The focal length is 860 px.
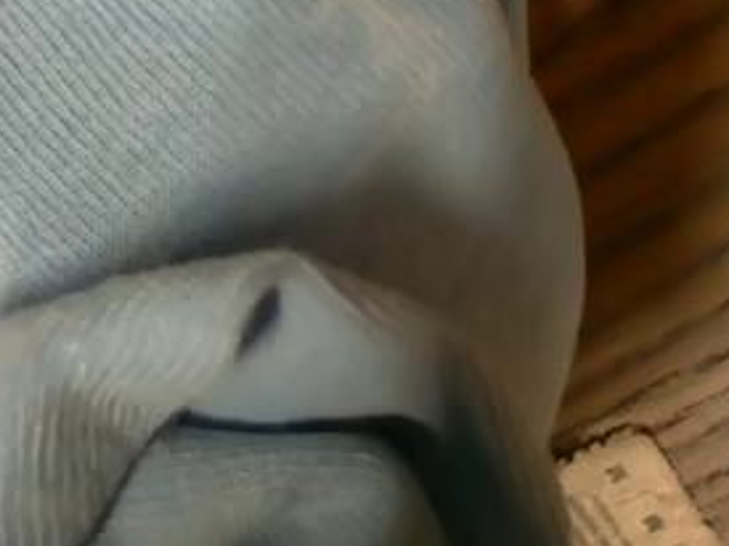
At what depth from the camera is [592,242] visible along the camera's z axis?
8.7 cm

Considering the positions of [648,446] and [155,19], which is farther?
[648,446]

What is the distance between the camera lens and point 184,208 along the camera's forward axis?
81 mm

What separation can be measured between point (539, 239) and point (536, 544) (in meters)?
0.028

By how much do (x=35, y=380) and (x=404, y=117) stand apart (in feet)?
0.135

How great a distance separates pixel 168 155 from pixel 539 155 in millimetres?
34

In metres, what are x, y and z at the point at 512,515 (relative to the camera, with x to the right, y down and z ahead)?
(0.013, 0.022, 0.078)

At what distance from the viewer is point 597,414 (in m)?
0.096

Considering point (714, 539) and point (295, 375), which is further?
point (714, 539)

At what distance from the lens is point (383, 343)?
3.00 inches

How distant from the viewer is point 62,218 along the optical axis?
82mm

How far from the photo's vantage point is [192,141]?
7.9cm

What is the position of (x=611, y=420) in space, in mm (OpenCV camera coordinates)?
(27, 16, 96)

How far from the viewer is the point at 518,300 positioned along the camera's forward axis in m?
0.084

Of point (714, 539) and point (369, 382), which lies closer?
point (369, 382)

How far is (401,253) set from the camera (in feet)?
0.270

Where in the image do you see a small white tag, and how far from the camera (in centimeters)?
(648, 526), 10.2 centimeters
